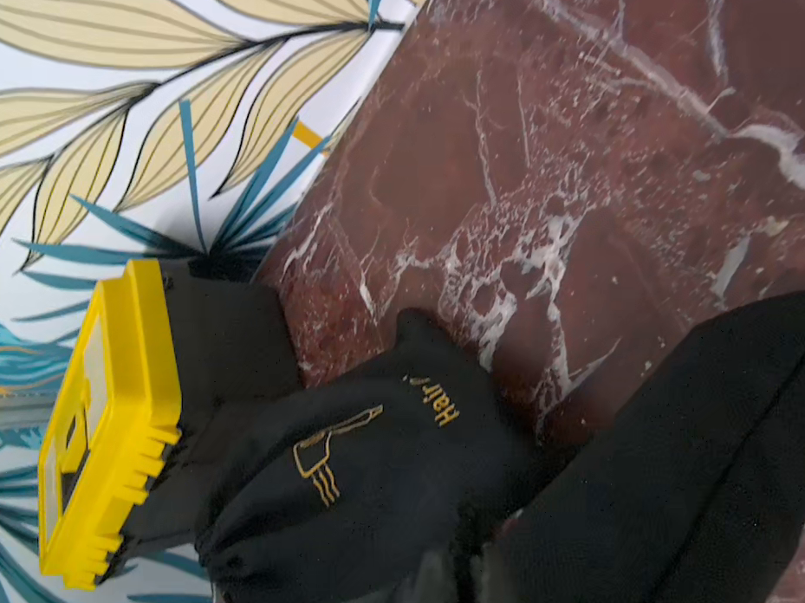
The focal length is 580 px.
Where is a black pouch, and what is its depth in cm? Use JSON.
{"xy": [363, 463], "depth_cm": 34.5}
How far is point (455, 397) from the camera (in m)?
0.361
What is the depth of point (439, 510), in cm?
33.1
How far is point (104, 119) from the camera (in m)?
0.538
